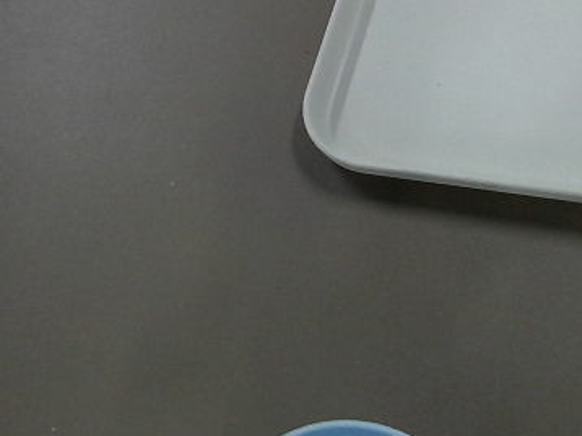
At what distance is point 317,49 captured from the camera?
357mm

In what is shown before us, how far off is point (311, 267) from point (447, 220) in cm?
5.8

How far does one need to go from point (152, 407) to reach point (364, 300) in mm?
95

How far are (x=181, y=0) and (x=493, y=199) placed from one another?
20.0cm

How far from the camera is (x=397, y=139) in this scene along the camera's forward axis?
0.323 m

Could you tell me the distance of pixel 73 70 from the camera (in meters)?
0.394

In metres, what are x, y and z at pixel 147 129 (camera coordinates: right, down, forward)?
(-0.070, -0.043, 0.364)

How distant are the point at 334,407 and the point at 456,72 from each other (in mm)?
153

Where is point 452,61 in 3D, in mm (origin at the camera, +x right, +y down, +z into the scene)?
(72, -70, 333)

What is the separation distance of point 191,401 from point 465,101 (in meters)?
0.169

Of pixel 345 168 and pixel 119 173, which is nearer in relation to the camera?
pixel 345 168

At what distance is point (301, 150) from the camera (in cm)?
33.5

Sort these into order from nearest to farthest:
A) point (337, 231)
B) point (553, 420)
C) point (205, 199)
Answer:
point (553, 420)
point (337, 231)
point (205, 199)

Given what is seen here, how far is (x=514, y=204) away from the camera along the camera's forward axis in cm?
29.9

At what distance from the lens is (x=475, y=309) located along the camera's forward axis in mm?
286

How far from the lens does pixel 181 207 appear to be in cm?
34.0

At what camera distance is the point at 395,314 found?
0.293m

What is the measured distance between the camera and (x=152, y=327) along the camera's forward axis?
318 millimetres

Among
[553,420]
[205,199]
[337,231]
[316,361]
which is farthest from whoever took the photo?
[205,199]

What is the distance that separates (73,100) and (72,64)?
0.081 ft

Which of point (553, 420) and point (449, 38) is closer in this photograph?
point (553, 420)

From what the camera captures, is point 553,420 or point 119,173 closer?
point 553,420

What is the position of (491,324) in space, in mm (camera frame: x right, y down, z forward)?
(74, 39, 282)
